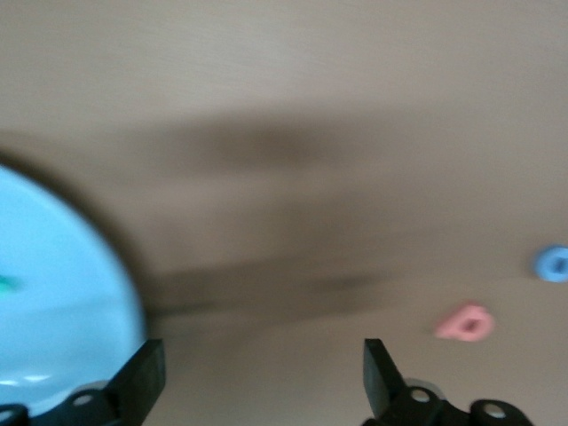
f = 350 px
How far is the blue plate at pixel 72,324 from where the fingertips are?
12 centimeters
